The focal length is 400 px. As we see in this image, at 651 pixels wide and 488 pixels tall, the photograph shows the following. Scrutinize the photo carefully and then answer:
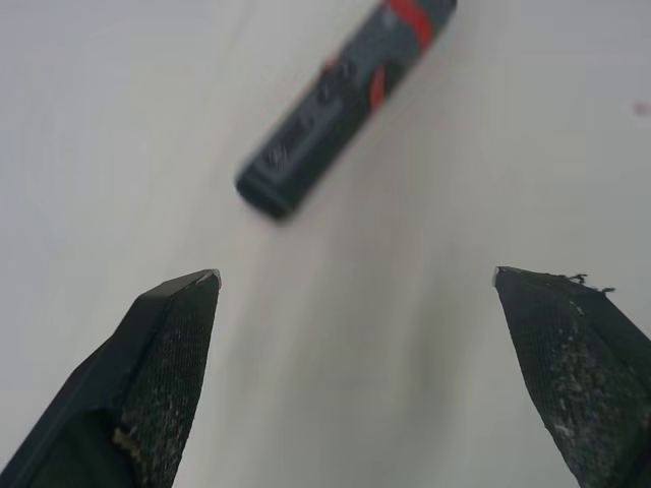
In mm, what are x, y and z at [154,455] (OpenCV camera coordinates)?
(-28, 34, 64)

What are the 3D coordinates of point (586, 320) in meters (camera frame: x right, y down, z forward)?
(0.044, 0.013, 0.068)

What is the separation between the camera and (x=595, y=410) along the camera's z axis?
2.57 inches

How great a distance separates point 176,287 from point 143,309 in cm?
1.0

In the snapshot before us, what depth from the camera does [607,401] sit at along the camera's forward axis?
2.46 inches

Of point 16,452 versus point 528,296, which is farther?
point 528,296

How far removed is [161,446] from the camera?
6.6 centimetres

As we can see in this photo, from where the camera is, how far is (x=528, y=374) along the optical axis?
8.7cm

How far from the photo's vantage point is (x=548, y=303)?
3.08 inches

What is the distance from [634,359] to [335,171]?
0.179 meters

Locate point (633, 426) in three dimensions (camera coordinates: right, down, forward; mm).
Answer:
(46, 27, 59)

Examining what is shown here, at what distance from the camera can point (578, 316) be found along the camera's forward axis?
0.228 feet

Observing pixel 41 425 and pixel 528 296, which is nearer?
pixel 41 425

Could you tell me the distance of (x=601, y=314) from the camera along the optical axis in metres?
0.069

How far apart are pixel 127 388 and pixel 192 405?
0.027m

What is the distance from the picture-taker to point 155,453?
0.064 meters

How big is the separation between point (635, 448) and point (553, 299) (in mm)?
26

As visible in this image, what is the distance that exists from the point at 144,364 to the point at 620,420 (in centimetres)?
7.3

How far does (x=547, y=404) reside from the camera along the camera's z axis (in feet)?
0.258
